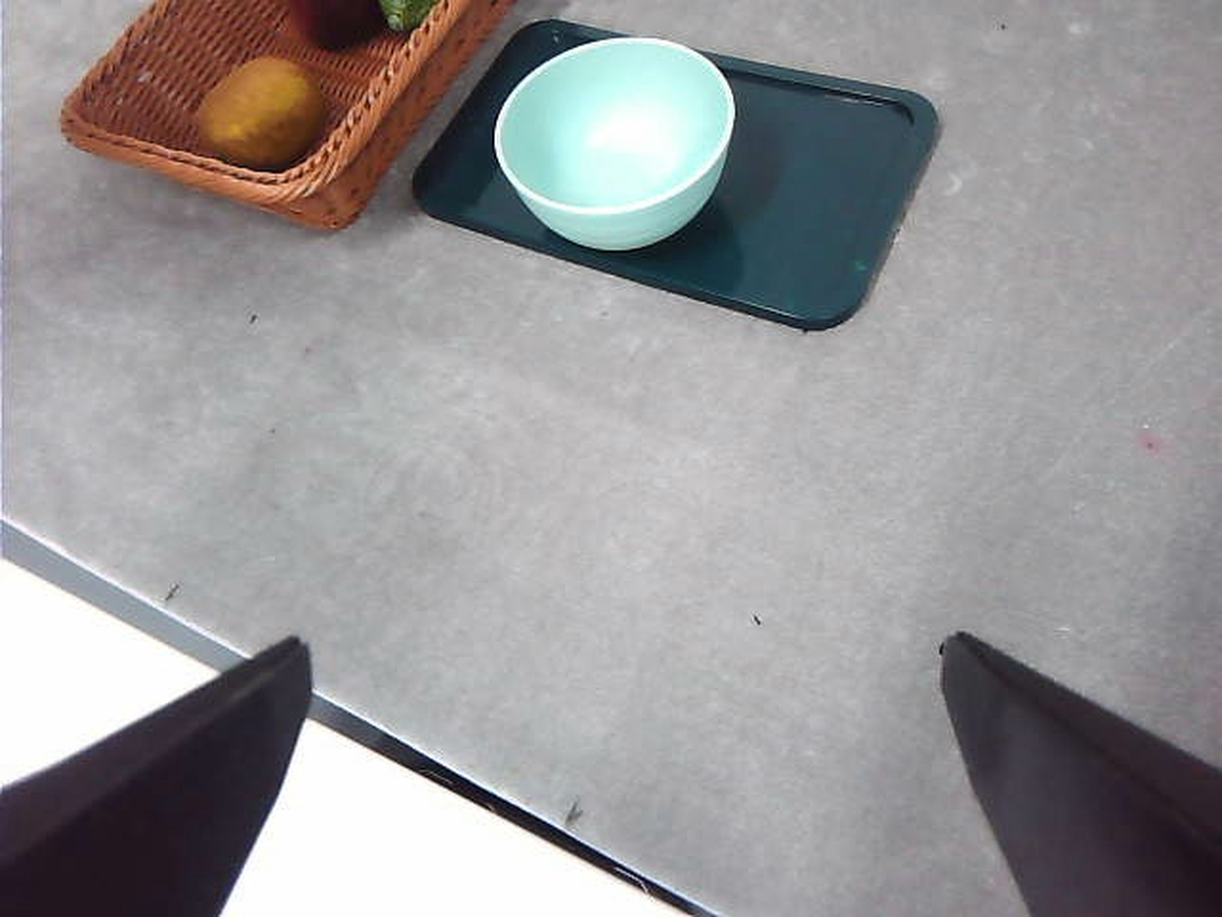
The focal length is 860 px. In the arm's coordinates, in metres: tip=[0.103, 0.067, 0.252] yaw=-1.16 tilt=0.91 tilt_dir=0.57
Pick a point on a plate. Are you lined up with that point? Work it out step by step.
Plate: pixel (821, 191)
Spot straight below the gripper: (747, 844)
Offset right in the image ≈ 0.058 m
Offset up in the image ≈ 0.317 m
Image right, in the arm's axes = (cos(yaw), sin(yaw)) = (cos(-1.16), sin(-1.16)) = (0.399, -0.917)
Image up, in the arm's axes = (-sin(yaw), cos(yaw)) = (0.917, 0.399)
Move = offset right × image right + offset up × image up = 0.058 × (0.399, -0.917) + 0.317 × (0.917, 0.399) = (0.314, 0.073) m
Goal = tip + move = (0.103, 0.067) + (0.314, 0.073) = (0.417, 0.140) m
Length of the move = √(0.314² + 0.073²) = 0.322 m
Lined up (within 0.02 m)? 0.322 ≥ 0.02, so no
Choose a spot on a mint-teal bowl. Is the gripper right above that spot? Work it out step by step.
Mint-teal bowl: pixel (615, 138)
Spot straight below the gripper: (747, 844)
Offset right in the image ≈ -0.050 m
Offset up in the image ≈ 0.357 m
Image right, in the arm's axes = (cos(yaw), sin(yaw)) = (cos(-1.16), sin(-1.16)) = (0.399, -0.917)
Image up, in the arm's axes = (-sin(yaw), cos(yaw)) = (0.917, 0.399)
Move = offset right × image right + offset up × image up = -0.050 × (0.399, -0.917) + 0.357 × (0.917, 0.399) = (0.307, 0.188) m
Goal = tip + move = (0.103, 0.067) + (0.307, 0.188) = (0.410, 0.255) m
Length of the move = √(0.307² + 0.188²) = 0.360 m
Lined up (within 0.02 m)? 0.360 ≥ 0.02, so no
